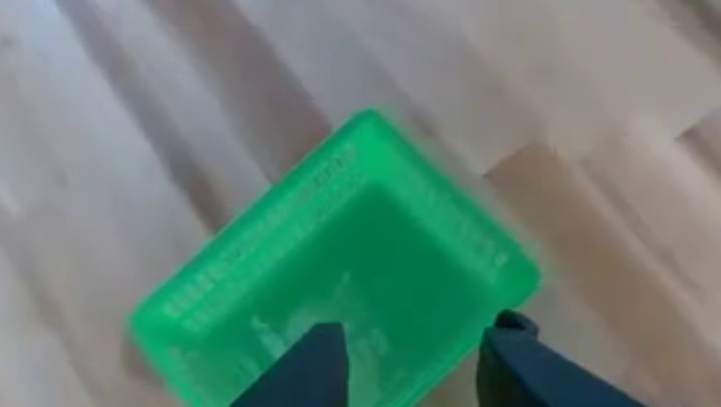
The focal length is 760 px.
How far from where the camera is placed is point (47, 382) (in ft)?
1.276

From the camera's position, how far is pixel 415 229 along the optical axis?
0.392 m

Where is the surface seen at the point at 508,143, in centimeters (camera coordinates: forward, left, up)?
(40.5, -7.8, 3.2)

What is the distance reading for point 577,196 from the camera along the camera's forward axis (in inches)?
15.45

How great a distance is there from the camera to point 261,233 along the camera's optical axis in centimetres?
36.3

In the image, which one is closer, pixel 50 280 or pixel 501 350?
pixel 501 350

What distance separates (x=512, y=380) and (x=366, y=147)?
287mm

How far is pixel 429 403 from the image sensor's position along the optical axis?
368mm

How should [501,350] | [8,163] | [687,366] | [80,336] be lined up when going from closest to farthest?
[501,350] → [687,366] → [80,336] → [8,163]

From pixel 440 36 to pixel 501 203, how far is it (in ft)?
0.339

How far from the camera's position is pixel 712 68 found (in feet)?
1.333

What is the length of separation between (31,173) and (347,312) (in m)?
0.200

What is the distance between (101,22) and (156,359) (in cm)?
22.7

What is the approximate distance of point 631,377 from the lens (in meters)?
0.363

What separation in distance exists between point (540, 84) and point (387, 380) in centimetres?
17.8

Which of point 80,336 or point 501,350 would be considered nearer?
point 501,350

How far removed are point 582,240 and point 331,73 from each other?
0.537 feet

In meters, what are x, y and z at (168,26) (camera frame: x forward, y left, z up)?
(0.448, 0.114, 0.104)

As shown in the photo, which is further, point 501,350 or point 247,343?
point 247,343

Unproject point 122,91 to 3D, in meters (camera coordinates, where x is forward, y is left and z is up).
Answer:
(0.437, 0.139, 0.065)

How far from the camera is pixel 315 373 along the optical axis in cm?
8.5

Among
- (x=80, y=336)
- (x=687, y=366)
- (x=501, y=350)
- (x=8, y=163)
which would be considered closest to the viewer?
(x=501, y=350)

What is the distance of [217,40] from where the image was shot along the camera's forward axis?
442 millimetres
